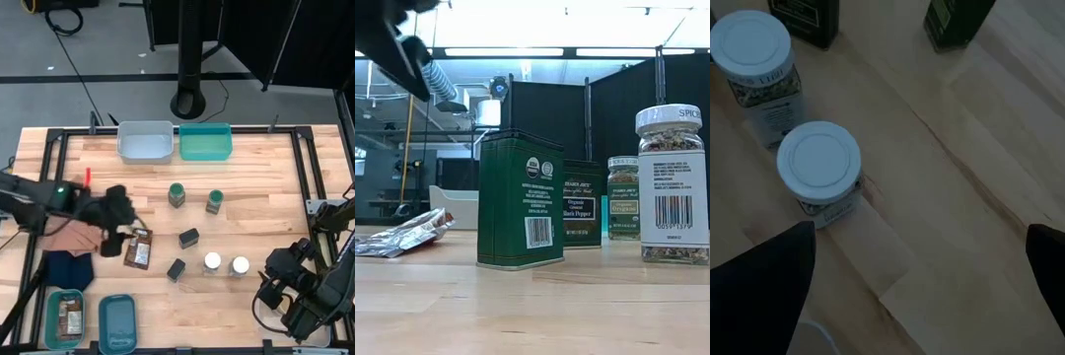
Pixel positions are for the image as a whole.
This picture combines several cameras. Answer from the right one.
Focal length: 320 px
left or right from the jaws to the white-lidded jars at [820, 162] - Left
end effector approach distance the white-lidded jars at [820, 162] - 0.069 m
